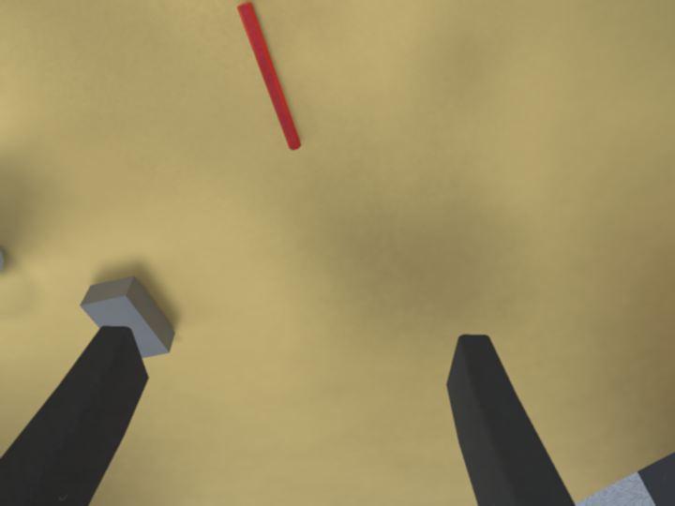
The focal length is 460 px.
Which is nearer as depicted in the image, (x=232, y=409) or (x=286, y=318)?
(x=286, y=318)

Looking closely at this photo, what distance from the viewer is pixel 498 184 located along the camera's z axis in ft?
0.986

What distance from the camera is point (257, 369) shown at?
414 mm

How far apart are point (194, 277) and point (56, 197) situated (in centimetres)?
10.2

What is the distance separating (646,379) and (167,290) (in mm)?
452

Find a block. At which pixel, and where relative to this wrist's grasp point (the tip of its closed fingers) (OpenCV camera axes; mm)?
(130, 312), offset (-138, 16, 214)

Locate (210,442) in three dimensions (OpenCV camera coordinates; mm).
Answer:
(-135, 201, 491)

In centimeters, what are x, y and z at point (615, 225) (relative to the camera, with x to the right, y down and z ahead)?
(19.6, -2.0, 32.7)

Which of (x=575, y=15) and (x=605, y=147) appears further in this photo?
(x=605, y=147)

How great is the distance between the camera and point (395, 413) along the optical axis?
471 mm

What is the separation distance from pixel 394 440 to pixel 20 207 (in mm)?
412

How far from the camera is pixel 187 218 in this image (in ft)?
1.006

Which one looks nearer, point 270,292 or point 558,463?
point 270,292

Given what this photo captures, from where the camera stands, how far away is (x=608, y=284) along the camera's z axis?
365mm

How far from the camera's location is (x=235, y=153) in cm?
27.8

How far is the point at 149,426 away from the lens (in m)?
0.466

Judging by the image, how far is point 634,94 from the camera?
0.872 ft

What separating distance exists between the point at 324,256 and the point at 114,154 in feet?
0.489
